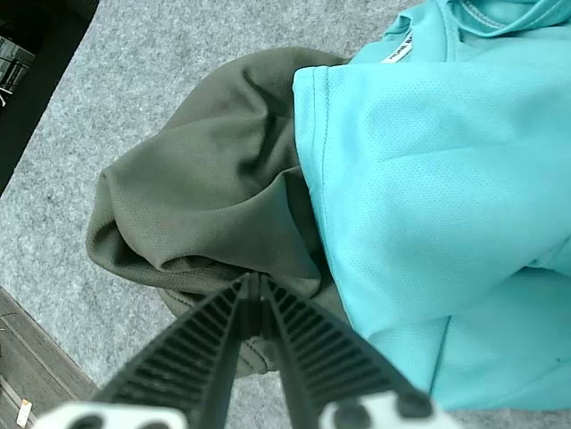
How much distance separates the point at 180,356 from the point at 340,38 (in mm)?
217

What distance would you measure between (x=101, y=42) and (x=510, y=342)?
341 millimetres

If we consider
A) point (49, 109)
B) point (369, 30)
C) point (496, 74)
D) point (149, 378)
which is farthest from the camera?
point (49, 109)

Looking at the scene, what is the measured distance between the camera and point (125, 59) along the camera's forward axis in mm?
307

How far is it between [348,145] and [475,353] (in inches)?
4.50

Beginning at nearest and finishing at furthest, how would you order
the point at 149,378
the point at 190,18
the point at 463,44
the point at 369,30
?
1. the point at 149,378
2. the point at 463,44
3. the point at 369,30
4. the point at 190,18

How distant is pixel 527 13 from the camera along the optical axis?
182 millimetres

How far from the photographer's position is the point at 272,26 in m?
0.27

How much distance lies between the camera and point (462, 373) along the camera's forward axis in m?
0.19

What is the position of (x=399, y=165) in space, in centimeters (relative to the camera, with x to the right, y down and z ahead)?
(5.1, -2.2, 18.1)

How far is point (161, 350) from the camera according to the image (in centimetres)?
9.3

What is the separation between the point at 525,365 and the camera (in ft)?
0.60

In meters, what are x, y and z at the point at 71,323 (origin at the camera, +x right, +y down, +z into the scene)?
(-0.153, 0.078, 0.290)

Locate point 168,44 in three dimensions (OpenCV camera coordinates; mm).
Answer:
(-85, -124, 294)

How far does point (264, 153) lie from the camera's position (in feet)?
0.73

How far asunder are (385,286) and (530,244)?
6.2 cm

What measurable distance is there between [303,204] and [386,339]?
0.08 m

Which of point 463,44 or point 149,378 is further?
point 463,44

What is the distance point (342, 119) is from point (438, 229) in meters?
0.07

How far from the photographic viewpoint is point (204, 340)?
0.10 m

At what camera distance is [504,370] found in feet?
0.60

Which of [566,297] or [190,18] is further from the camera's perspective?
[190,18]

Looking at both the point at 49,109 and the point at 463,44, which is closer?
the point at 463,44
